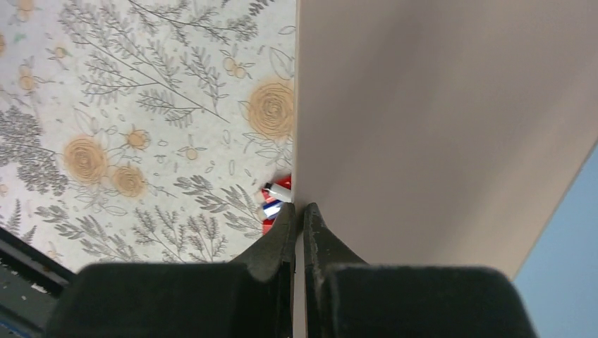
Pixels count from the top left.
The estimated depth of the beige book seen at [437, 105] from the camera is 191 millimeters.
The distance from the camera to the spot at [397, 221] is 213 millimeters.
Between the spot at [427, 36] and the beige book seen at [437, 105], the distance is 42 millimeters.
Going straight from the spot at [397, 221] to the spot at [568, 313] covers 166 millimeters.
